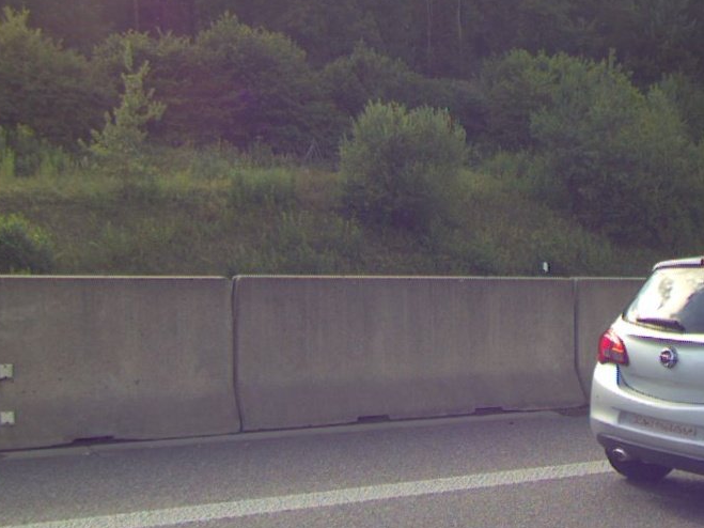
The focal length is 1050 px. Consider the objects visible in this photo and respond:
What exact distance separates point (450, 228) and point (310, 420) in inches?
1069

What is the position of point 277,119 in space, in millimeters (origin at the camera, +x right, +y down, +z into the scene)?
(-3026, -5622, 42475)

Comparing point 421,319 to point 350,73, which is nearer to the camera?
point 421,319

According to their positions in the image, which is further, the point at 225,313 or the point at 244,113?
the point at 244,113

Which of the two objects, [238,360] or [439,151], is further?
[439,151]

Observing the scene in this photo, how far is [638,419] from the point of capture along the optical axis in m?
6.02

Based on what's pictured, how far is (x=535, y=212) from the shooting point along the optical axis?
3930cm

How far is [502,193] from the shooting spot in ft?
129

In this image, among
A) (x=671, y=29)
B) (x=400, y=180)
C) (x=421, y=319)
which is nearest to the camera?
(x=421, y=319)

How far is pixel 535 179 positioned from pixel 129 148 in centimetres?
1545

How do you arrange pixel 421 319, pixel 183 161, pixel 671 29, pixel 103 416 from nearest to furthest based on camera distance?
pixel 103 416 → pixel 421 319 → pixel 183 161 → pixel 671 29

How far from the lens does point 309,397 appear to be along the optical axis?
28.2 feet

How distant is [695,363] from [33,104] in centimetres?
3473

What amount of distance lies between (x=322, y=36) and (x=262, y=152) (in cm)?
2631

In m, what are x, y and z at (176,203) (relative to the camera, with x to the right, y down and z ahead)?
(-5.33, -1.76, 32.12)

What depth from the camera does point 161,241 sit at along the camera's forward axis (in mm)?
30167

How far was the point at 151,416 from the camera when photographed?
7890 mm

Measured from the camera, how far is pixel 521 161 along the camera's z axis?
4250cm

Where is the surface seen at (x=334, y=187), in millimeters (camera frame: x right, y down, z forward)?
(-590, -2501, 35762)

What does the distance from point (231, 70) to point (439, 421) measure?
3568cm

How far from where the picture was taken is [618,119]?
45.3 metres

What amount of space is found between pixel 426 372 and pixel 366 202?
26064 mm

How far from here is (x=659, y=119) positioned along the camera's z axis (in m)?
41.3
